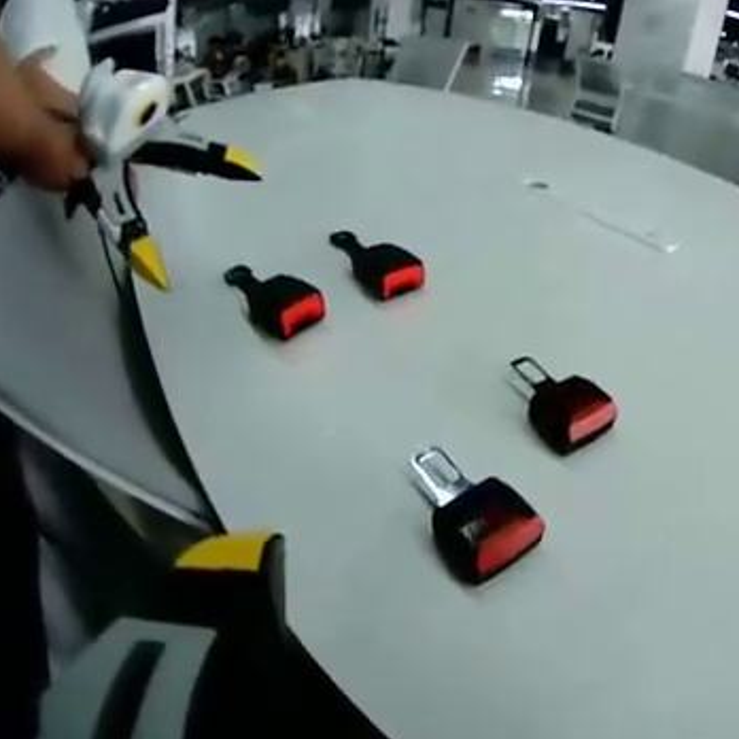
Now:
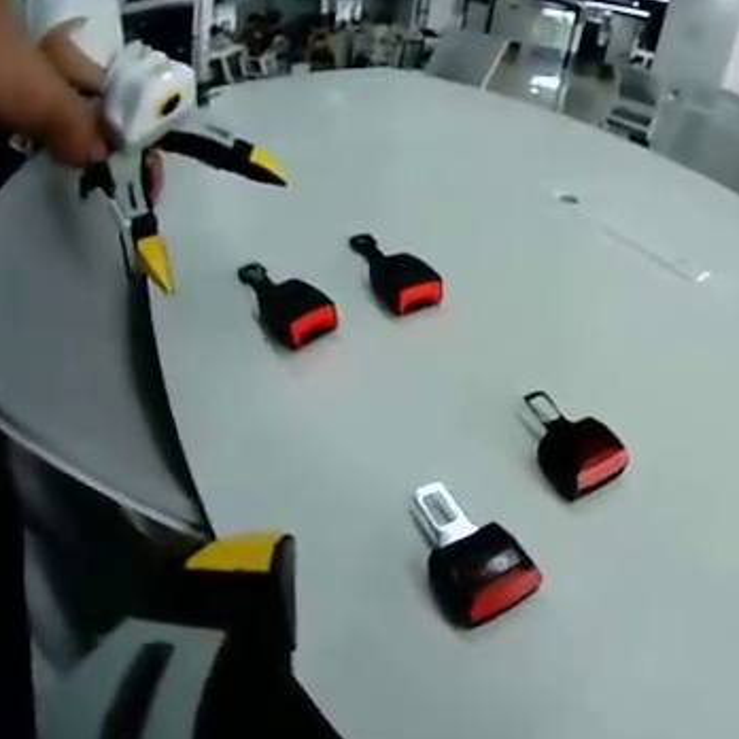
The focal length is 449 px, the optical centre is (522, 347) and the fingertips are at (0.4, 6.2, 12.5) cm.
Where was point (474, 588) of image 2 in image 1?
[479, 543]
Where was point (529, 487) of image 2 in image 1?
[522, 444]
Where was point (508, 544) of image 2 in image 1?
[509, 496]
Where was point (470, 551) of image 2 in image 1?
[471, 506]
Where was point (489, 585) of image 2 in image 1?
[493, 538]
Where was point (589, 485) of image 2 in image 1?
[581, 437]
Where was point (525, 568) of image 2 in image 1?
[528, 517]
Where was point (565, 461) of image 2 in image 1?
[556, 418]
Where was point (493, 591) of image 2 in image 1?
[498, 543]
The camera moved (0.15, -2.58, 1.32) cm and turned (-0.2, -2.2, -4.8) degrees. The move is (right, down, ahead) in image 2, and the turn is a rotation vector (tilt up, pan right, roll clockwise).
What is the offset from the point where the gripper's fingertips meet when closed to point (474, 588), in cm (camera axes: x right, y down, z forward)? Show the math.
In image 1: (479, 543)
Lens distortion: too large to triangulate
Estimated depth ≈ 20.5 cm
Right of the camera ≈ -2.5 cm
Down from the camera ≈ 12.3 cm
From the fingertips = (right, down, depth) - fingertips = (-2.5, 12.3, 20.5) - (0.4, 6.2, 12.5) = (-2.9, 6.1, 8.0) cm
Between the fingers? no
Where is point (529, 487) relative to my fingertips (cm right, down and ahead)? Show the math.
In image 1: (522, 444)
Lens distortion: too large to triangulate
Estimated depth ≈ 28.8 cm
Right of the camera ≈ 0.5 cm
Down from the camera ≈ 9.3 cm
From the fingertips = (right, down, depth) - fingertips = (0.5, 9.3, 28.8) - (0.4, 6.2, 12.5) = (0.1, 3.1, 16.3) cm
Between the fingers? no
